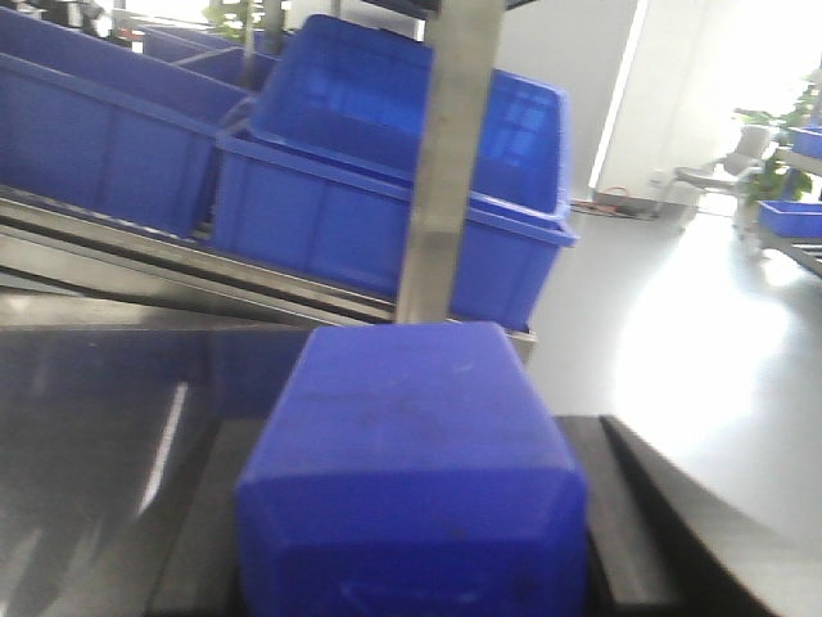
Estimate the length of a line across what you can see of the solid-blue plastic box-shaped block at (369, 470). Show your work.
Actual size ≈ 4.0 cm
Opposite edges: (244, 470), (581, 470)
Size in pixels = 581 - 244 = 337 px
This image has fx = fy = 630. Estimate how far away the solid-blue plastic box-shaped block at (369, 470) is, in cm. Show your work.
Depth = focal length * actual size / size in pixels = 630 * 4.0 / 337 = 7.5 cm
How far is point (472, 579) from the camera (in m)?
0.07
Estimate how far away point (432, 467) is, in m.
0.07
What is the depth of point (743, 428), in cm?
193.9
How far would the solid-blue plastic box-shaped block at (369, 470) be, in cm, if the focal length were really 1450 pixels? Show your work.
Depth = focal length * actual size / size in pixels = 1450 * 4.0 / 337 = 17.2 cm
